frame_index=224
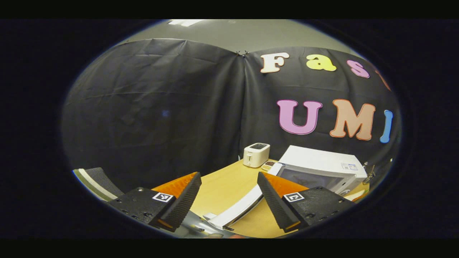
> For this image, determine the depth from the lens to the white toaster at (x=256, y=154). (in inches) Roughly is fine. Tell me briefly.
The white toaster at (x=256, y=154) sits about 28 inches away.
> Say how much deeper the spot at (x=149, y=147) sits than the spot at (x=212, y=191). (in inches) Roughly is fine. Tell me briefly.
Approximately 4 inches.
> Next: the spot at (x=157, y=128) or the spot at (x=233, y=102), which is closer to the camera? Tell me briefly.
The spot at (x=157, y=128), by the look of it.
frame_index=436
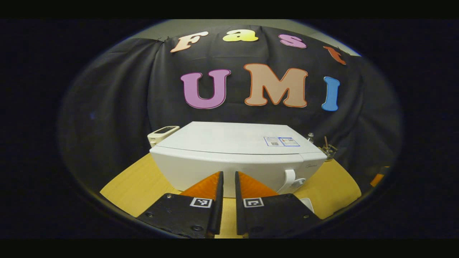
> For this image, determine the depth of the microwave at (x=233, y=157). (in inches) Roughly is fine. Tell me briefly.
Estimated at 8 inches.
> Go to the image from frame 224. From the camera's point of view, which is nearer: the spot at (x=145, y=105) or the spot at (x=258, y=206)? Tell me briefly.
The closer one is the spot at (x=258, y=206).
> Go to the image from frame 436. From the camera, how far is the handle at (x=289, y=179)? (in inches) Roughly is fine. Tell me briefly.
7 inches from the camera.
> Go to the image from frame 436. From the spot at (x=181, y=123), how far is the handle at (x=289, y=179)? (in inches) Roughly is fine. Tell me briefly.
Looks like 28 inches.
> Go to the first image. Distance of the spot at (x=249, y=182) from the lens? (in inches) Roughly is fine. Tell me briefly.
22 inches from the camera.
